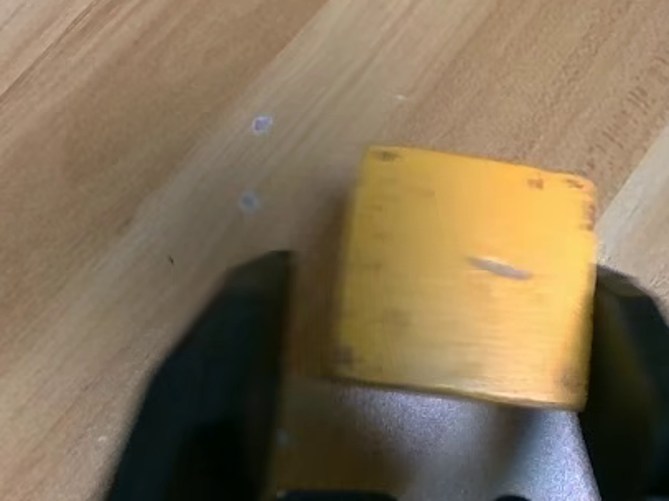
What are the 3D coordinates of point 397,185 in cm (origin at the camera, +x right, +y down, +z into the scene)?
(1.0, -1.1, 10.6)

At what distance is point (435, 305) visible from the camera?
0.335 feet

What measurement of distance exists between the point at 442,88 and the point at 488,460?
0.267ft

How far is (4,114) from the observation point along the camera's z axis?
14.4cm

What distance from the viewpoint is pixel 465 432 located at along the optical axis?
13.1 cm

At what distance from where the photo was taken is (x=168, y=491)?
0.070 m

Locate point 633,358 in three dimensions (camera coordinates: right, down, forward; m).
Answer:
(0.040, 0.015, 0.085)

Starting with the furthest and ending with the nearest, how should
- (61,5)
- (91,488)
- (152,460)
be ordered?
1. (61,5)
2. (91,488)
3. (152,460)

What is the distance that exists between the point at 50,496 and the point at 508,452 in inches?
3.52

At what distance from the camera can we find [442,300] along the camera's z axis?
0.102m

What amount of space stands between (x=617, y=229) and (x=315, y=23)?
0.082m

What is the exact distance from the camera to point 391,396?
132 mm

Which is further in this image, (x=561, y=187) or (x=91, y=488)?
(x=91, y=488)

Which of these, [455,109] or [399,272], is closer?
[399,272]

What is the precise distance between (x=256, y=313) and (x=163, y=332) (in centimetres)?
4.5

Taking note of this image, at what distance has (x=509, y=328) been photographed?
0.101 metres

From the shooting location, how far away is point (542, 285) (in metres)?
0.101

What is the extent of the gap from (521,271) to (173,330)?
0.071 meters

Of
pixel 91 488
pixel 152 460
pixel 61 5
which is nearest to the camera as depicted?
pixel 152 460

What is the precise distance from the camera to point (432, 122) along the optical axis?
145 mm

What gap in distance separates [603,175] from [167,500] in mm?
115

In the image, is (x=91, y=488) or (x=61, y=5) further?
(x=61, y=5)

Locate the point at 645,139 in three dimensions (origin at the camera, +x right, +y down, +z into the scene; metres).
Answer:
(0.071, -0.026, 0.145)
